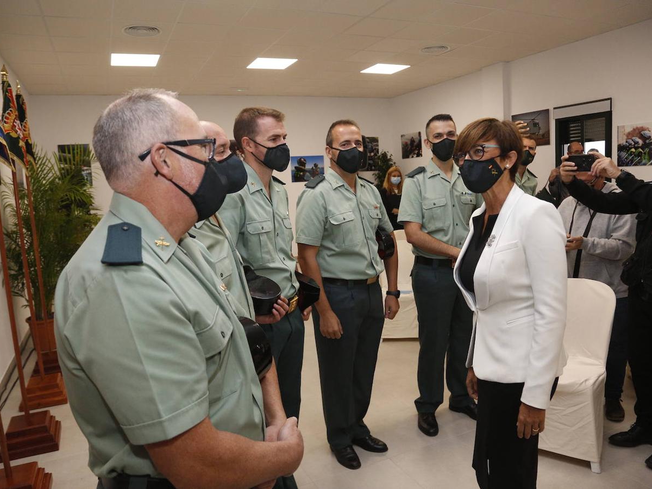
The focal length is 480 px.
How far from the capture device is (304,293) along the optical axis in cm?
247

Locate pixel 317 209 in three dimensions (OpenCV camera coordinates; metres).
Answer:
(-0.05, -0.19, 2.67)

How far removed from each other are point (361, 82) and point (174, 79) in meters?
3.32

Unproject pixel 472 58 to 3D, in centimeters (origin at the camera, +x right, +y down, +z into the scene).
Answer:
(219, -278, 723)

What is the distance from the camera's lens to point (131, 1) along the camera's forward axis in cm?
420

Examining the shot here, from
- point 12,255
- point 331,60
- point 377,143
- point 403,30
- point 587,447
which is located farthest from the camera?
point 377,143

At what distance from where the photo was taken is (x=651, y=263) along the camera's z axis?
2598mm

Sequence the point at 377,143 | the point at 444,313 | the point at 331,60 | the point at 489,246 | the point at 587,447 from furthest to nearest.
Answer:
the point at 377,143 > the point at 331,60 > the point at 444,313 > the point at 587,447 > the point at 489,246

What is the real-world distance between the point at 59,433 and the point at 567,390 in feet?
10.4

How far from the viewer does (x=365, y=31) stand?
5.58m

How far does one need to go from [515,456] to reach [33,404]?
3501 millimetres

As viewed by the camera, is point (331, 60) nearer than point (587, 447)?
No

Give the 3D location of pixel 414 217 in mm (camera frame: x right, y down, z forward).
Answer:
(560, -173, 3045)

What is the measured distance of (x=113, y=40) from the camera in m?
5.32

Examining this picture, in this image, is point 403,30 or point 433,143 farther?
point 403,30

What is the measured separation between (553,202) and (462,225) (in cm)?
138

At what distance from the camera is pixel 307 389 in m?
3.75

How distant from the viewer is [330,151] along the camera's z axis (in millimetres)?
2874

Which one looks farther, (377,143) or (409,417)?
(377,143)

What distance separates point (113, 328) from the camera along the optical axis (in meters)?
0.84

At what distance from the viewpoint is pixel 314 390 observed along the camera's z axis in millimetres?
3733

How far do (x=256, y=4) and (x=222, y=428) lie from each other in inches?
173

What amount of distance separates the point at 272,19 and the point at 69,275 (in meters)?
4.73
